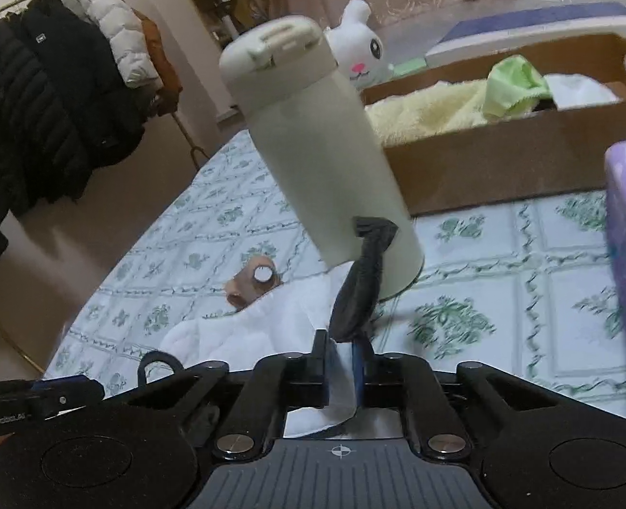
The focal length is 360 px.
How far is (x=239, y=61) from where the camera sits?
15.8 cm

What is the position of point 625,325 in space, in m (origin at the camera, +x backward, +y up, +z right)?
(-0.125, -0.035, 0.152)

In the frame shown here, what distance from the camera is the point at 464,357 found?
17.3 cm

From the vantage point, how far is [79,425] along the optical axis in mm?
55

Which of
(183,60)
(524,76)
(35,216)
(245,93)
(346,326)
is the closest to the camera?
(346,326)

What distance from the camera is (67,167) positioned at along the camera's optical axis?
824mm

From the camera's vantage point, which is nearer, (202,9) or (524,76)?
(524,76)

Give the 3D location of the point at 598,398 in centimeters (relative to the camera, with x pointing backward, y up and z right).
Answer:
(-11.4, -6.5, 12.6)

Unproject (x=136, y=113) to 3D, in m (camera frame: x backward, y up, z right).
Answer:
(-0.956, 0.428, -0.549)

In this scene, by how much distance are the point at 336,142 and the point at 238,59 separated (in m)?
0.067

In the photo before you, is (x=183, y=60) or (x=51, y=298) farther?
(x=183, y=60)

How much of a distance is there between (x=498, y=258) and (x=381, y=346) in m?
0.094

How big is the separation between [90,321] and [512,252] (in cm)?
53.1

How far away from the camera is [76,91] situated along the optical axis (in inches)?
30.90

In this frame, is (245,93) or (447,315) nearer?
(245,93)

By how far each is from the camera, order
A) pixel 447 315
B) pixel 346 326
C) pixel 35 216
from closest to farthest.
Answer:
pixel 346 326 < pixel 447 315 < pixel 35 216

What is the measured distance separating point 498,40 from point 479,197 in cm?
30.7

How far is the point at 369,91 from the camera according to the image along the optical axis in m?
0.421

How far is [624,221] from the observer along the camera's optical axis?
0.122 m

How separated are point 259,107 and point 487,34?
1.477ft

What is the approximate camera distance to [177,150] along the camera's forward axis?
155.7 cm

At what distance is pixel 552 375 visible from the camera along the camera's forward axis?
13.7 centimetres

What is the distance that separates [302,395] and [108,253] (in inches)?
59.34
